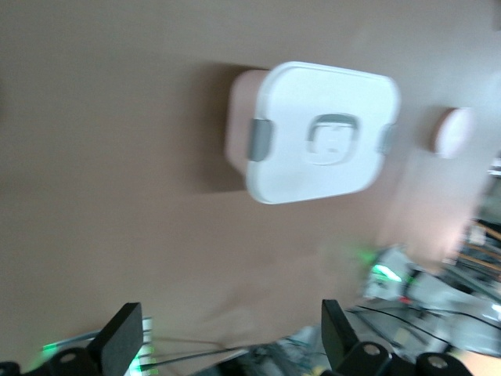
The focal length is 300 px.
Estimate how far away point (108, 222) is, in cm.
54.9
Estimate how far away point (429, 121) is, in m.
0.974
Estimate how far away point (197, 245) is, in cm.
67.8
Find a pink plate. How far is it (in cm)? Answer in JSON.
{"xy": [453, 130], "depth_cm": 105.5}
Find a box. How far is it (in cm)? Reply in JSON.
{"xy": [322, 128], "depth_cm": 53.0}
